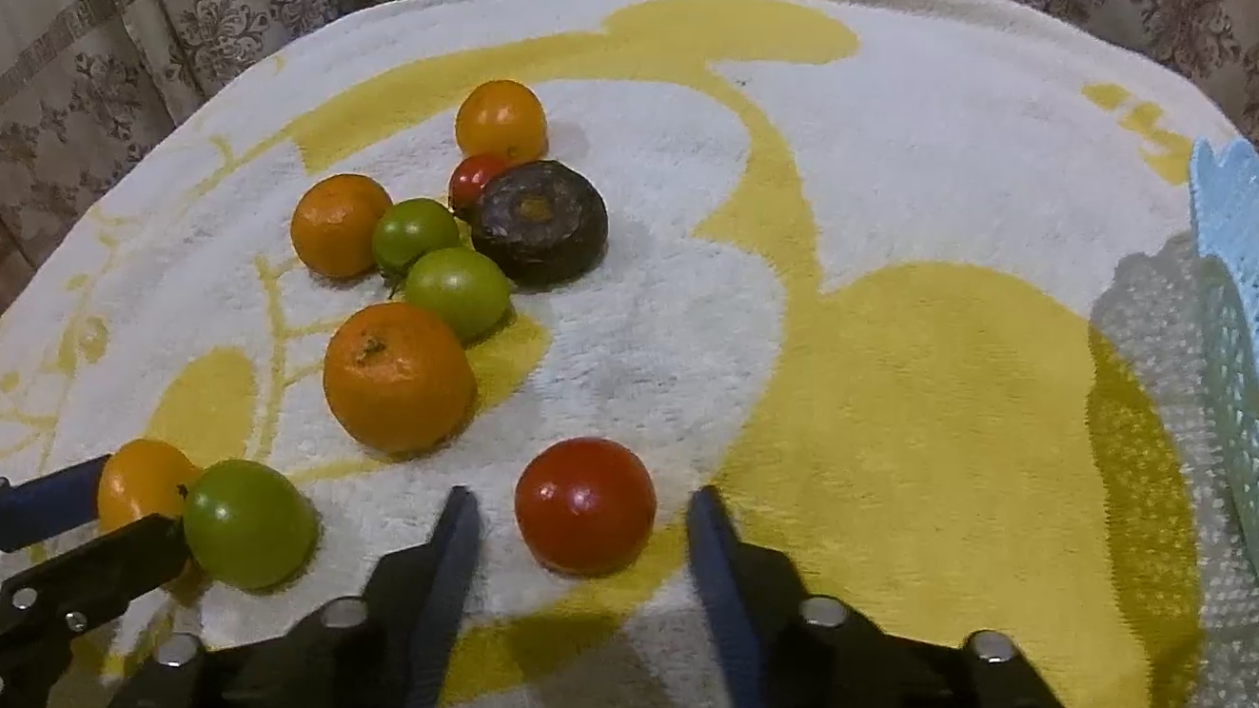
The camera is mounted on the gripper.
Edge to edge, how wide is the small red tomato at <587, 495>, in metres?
Somewhere near 0.029 metres.
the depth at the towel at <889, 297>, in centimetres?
15.5 centimetres or so.
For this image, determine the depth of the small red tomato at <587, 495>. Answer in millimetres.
It's roughly 114 millimetres from the lens.
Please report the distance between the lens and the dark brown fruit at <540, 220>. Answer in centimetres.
Estimated at 17.3 centimetres.
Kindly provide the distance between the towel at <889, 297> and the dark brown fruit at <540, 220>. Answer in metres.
roughly 0.107 metres
